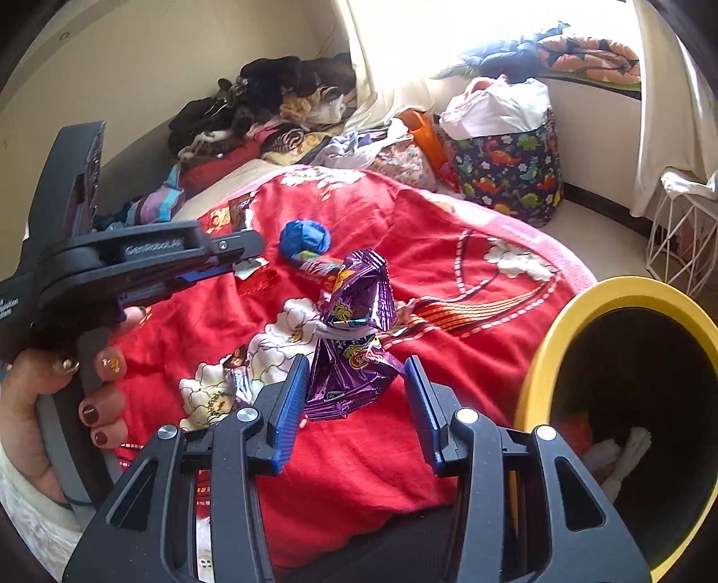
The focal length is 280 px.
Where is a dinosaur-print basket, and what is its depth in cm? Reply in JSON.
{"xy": [507, 172], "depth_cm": 90.1}
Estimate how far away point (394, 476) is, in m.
0.153
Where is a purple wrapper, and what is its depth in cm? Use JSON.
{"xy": [352, 371], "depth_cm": 11.3}
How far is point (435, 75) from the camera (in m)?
1.211
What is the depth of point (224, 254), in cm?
14.5
